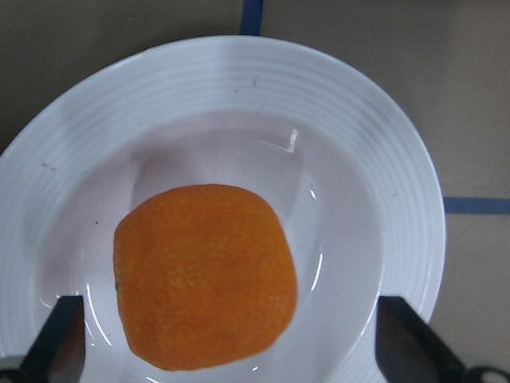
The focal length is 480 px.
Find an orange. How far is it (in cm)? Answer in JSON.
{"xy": [203, 266], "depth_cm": 19.1}
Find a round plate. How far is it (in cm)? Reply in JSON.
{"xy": [267, 117], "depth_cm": 22.2}
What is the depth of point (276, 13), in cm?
24.2
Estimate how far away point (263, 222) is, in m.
0.205
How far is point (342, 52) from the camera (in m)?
0.252
